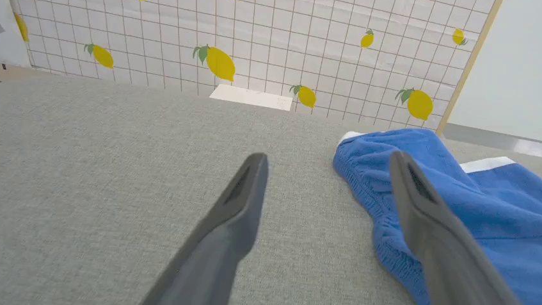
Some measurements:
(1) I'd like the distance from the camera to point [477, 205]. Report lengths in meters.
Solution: 0.208 m.
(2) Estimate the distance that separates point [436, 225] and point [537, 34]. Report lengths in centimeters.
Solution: 116.7 cm.
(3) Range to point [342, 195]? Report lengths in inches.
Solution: 10.7 in.
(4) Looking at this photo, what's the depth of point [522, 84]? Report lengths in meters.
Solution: 0.932 m.
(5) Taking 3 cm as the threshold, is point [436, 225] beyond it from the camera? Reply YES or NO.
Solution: YES.
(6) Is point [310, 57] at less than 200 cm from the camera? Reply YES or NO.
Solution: YES.
